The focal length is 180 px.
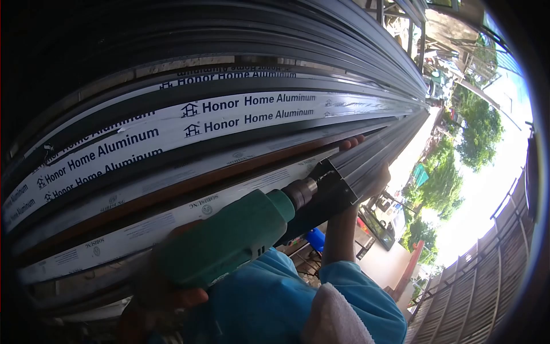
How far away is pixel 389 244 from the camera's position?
414.8 centimetres

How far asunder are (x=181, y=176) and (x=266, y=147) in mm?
139

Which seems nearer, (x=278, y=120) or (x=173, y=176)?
(x=173, y=176)

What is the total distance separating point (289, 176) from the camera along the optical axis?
0.300m

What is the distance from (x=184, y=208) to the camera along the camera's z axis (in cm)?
22.4

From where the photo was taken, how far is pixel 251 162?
0.255 meters

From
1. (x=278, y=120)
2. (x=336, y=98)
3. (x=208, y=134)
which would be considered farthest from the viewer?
(x=336, y=98)

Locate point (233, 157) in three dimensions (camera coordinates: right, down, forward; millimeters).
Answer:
(-56, -29, 255)

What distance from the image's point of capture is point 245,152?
0.266 metres

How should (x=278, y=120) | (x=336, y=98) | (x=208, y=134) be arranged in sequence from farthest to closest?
(x=336, y=98) → (x=278, y=120) → (x=208, y=134)

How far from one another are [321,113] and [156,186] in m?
0.287

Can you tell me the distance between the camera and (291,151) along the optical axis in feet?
0.983

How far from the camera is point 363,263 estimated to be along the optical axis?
3389 millimetres

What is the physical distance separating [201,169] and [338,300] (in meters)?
0.230

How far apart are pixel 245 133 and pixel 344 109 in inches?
8.69

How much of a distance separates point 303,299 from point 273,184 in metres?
0.185

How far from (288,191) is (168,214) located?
0.548ft

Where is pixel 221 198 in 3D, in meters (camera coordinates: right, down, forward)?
(-0.073, 0.032, 0.250)

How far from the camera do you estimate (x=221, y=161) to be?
24.5 cm

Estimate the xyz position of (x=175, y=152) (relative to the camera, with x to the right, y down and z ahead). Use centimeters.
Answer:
(-11.6, -3.0, 18.9)

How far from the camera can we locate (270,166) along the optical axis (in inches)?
11.26
